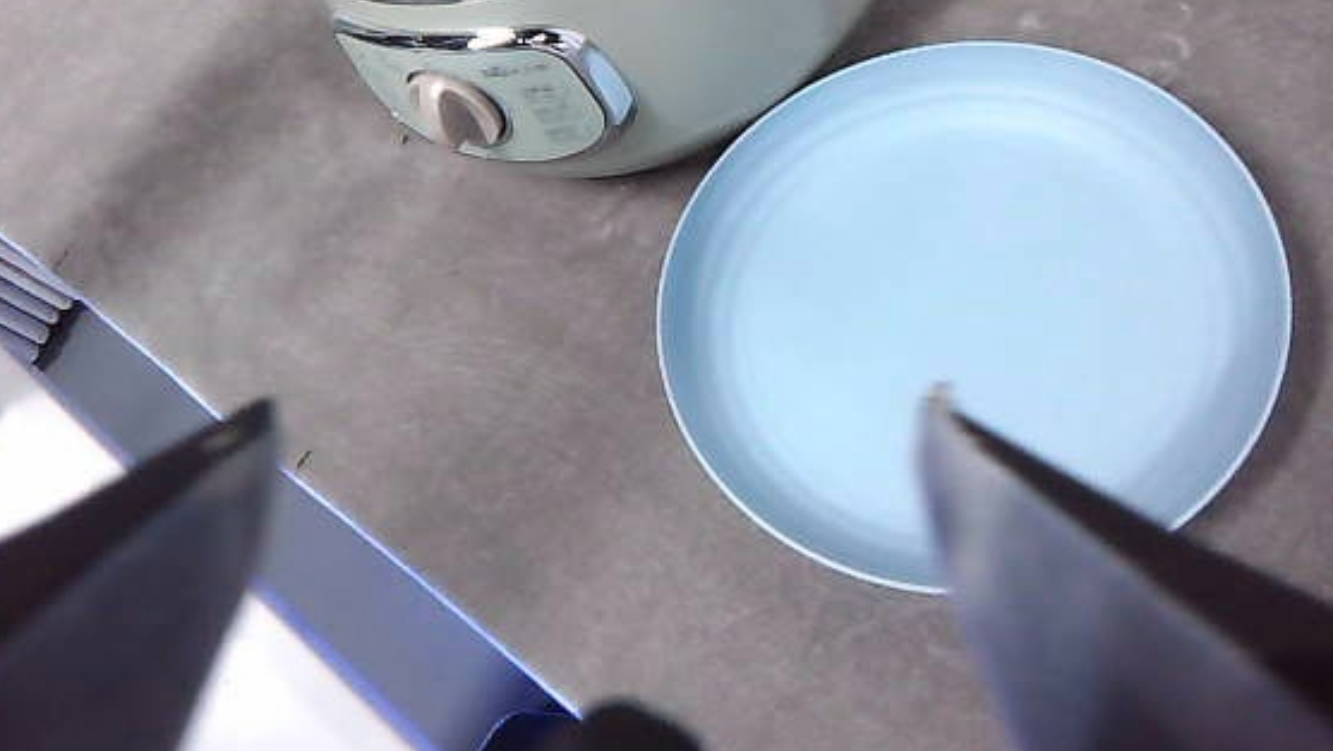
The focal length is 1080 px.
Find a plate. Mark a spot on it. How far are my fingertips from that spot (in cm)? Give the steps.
Where the fingertips would meet: pixel (600, 426), depth ≈ 13.4 cm
Plate: pixel (979, 308), depth ≈ 37.4 cm
Forward = object depth - fingertip depth = 37.4 - 13.4 = 24.0 cm
Right of the fingertips ≈ 13.0 cm
Down from the fingertips ≈ 0.5 cm
Straight-line distance = sqrt(forward^2 + right^2 + down^2) = sqrt(24.0^2 + 13.0^2 + 0.5^2) = 27.3 cm
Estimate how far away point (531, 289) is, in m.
0.46
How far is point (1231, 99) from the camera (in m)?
0.38
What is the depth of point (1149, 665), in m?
0.09
